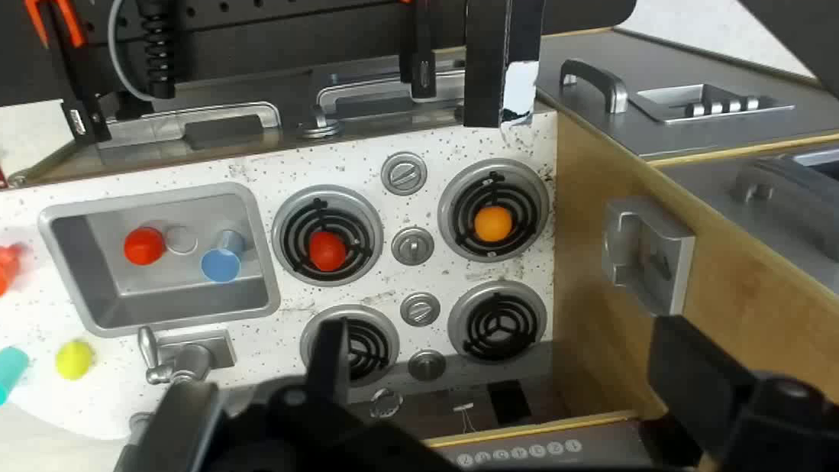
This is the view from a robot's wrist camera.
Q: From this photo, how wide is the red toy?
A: 4.7 centimetres
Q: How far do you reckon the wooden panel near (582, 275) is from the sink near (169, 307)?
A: 52.5 centimetres
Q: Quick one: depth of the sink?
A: 74.5 centimetres
